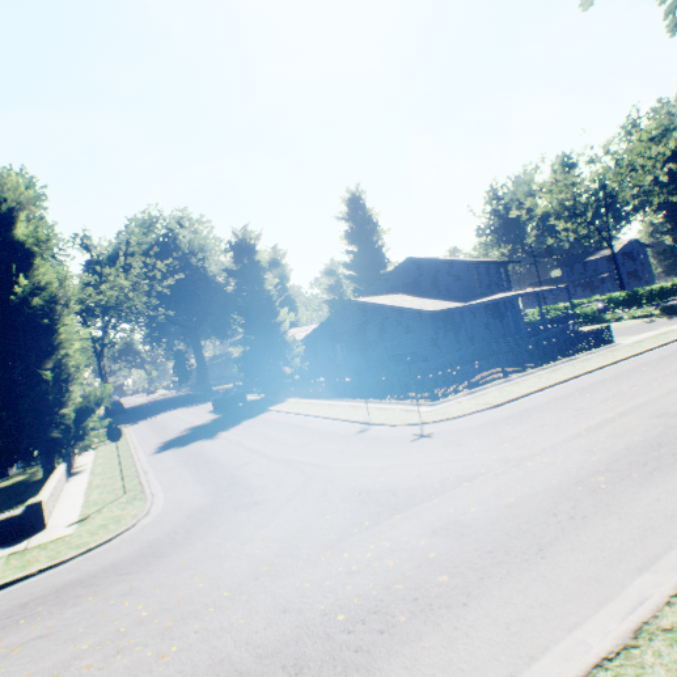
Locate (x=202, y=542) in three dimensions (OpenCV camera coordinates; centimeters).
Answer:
(-303, 449, 936)

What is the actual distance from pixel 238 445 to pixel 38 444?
33.2ft

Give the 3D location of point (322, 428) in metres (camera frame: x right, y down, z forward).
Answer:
(-0.76, 4.06, 19.28)

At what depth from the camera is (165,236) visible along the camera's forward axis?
61409mm

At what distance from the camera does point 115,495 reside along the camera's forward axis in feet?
47.2

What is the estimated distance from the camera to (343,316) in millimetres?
33812

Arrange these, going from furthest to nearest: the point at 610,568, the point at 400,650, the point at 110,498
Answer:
the point at 110,498 > the point at 610,568 > the point at 400,650

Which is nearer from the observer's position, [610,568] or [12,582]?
[610,568]

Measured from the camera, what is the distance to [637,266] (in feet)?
255

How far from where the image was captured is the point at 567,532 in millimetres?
7181

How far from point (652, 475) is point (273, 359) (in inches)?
1197

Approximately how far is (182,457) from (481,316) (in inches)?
1105

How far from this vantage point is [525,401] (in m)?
16.8

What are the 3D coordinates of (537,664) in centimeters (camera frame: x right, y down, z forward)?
(209, 344, 478)

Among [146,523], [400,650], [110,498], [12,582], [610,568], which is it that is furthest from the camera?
[110,498]

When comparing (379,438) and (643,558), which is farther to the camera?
(379,438)

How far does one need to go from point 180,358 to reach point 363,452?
55553 mm

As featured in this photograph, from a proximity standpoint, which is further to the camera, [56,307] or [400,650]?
[56,307]

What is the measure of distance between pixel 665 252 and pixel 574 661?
9810cm

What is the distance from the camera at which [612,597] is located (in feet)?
18.3

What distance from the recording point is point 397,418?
58.4ft

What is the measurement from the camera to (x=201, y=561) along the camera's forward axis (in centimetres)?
850

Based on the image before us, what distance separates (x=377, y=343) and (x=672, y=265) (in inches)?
3042
